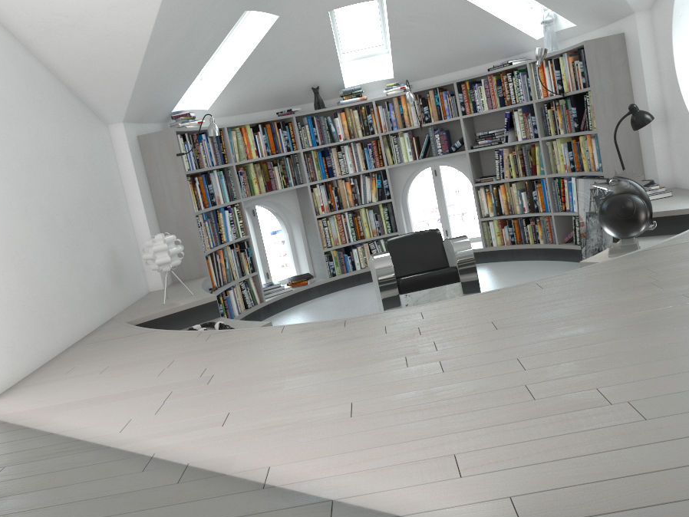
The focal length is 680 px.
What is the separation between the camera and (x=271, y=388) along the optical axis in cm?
274

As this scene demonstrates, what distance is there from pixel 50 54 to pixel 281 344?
2833 millimetres

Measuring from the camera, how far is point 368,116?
7679 mm

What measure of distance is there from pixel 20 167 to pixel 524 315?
313cm

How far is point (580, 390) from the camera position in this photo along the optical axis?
211cm

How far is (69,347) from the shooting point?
433 centimetres

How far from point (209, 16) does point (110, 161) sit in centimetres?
145

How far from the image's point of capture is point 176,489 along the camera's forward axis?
2020mm

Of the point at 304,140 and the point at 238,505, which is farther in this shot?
the point at 304,140

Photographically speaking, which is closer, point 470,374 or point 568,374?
point 568,374

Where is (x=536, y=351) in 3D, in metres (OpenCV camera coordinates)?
(0.71, 0.35, 2.53)

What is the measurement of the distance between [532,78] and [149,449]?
18.4 feet

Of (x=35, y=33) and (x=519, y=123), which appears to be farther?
(x=519, y=123)

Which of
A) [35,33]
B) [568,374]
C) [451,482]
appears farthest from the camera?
[35,33]

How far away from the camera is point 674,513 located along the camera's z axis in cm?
142

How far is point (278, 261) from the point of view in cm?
2810

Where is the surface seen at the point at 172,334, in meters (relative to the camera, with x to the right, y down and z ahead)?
(-1.03, 0.46, 4.09)

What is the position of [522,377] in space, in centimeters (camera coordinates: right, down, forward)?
(60, 40, 232)

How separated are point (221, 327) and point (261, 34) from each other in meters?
3.21

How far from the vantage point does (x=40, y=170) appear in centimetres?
441

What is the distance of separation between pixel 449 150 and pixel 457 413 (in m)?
5.77

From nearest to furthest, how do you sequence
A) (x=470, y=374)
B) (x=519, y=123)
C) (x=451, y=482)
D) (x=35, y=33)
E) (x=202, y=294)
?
(x=451, y=482) < (x=470, y=374) < (x=35, y=33) < (x=202, y=294) < (x=519, y=123)

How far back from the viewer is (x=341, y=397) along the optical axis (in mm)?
2476
